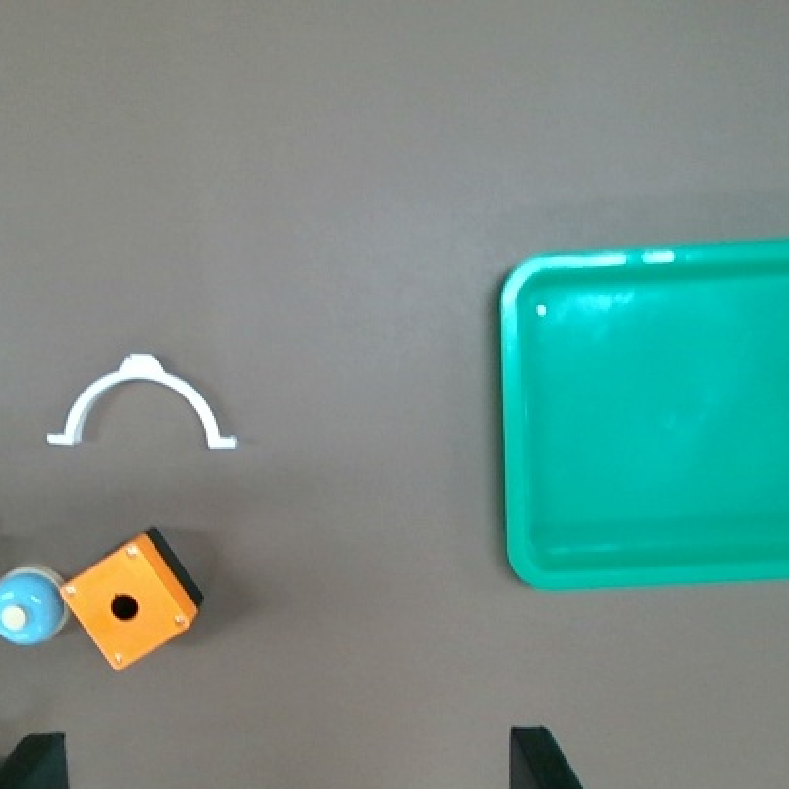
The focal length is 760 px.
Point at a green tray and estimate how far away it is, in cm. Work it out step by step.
Position in the image: (720, 407)
Endpoints: (716, 245), (731, 579)
Size in pixels = √((731 - 716)² + (579 - 245)²) = 334 px
Physical size ≈ 26.2 cm
Distance from the camera = focal length × physical size / size in pixels = 760 × 26.2 / 334 = 59.6 cm
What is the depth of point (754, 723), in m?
0.645
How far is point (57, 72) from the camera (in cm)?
58.0
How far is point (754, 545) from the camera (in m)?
0.614
